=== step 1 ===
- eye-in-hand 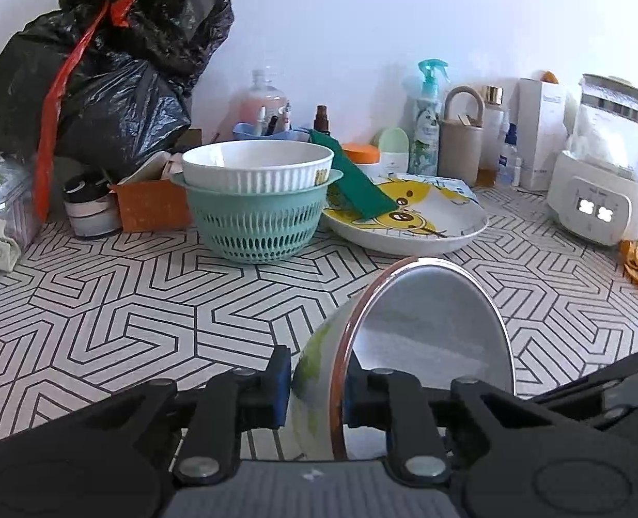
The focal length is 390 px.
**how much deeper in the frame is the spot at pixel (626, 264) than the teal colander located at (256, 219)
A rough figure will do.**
Approximately 7 cm

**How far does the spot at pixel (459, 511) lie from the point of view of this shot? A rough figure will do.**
Approximately 5 cm

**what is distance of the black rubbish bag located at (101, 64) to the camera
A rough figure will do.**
Approximately 35 cm

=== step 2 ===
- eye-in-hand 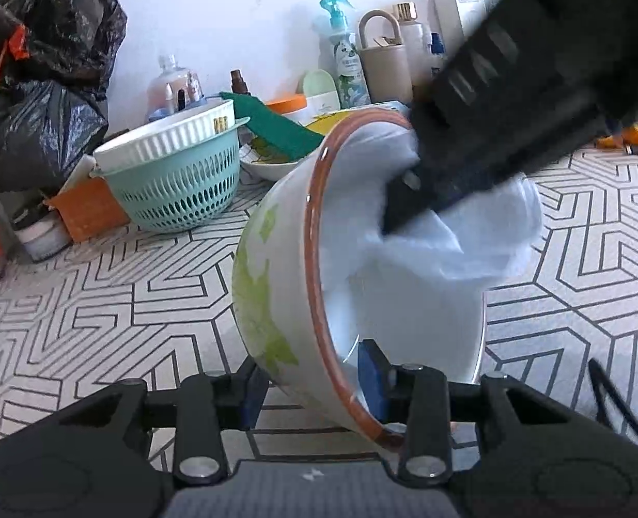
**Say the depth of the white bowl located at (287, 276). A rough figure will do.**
Approximately 9 cm

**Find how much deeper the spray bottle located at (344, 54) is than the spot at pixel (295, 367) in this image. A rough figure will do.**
Approximately 45 cm

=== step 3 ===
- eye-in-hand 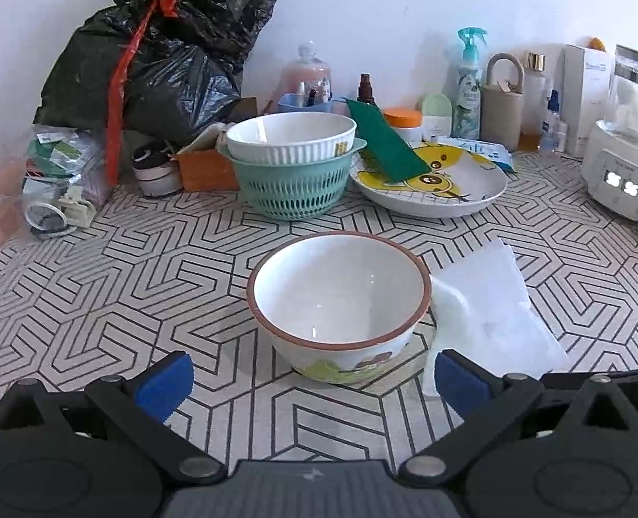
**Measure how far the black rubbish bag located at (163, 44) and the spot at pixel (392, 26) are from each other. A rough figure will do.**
Approximately 35 cm

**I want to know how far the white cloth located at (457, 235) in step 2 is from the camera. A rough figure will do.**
Approximately 14 cm

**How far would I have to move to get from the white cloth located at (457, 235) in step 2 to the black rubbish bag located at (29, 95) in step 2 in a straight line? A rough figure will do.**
Approximately 47 cm

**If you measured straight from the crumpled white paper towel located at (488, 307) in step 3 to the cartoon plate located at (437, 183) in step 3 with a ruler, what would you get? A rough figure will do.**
Approximately 24 cm

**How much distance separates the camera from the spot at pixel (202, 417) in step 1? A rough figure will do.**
Approximately 8 cm

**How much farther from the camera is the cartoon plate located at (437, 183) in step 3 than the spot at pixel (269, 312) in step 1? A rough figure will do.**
18 cm

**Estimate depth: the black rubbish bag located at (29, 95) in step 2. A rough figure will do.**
Approximately 33 cm

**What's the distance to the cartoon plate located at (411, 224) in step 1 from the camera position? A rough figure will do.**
Approximately 44 cm

